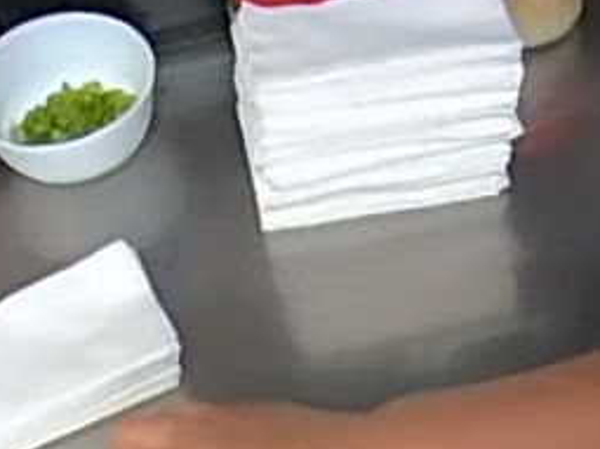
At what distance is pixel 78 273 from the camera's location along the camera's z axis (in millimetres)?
668

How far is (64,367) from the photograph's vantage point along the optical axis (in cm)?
63.6

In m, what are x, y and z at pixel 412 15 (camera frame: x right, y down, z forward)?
(0.056, -0.104, 0.659)

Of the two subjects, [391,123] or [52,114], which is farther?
[52,114]

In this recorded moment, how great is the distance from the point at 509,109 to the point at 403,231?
101 millimetres

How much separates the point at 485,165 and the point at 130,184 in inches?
8.58

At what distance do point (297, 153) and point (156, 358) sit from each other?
0.125 metres

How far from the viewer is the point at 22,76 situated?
0.772 meters

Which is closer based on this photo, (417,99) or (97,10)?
(417,99)

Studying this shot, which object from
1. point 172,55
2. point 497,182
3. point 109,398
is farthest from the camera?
point 172,55

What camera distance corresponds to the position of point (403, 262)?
749 millimetres

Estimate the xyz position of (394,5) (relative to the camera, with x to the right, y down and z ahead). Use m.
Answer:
(0.047, -0.110, 0.669)

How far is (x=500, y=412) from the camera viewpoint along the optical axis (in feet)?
1.605

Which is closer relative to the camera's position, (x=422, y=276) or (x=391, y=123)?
(x=391, y=123)

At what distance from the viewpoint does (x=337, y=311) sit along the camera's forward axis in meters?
0.769

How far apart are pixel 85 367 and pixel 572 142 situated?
0.381 m

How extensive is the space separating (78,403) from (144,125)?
18.5cm

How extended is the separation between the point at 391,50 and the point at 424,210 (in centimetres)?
11.8

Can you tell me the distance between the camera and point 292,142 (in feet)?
2.169

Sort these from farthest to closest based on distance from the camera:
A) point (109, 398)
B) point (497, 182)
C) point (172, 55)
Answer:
point (172, 55)
point (497, 182)
point (109, 398)

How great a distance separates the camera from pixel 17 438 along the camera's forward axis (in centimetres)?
62.2

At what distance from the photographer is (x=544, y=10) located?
2.518 ft

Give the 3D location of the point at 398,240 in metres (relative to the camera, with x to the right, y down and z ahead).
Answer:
(0.055, 0.009, 0.736)
